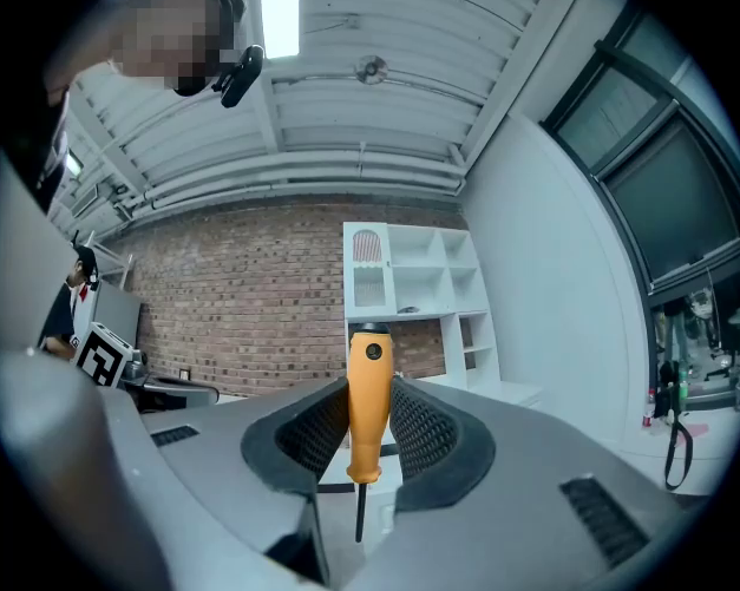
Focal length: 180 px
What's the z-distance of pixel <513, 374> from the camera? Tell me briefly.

1084 mm.

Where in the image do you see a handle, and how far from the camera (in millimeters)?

<368, 402>, 100 mm

